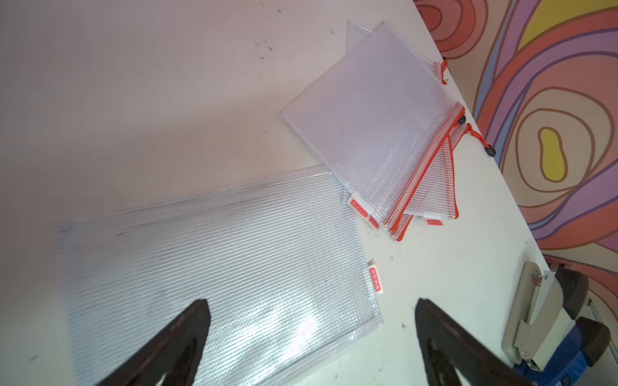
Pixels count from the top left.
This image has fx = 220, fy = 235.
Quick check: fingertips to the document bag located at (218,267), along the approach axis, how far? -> 3.1 inches
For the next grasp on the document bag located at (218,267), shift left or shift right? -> left
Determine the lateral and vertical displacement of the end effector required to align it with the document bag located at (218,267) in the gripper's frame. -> left 3.1 inches, then down 2.1 inches
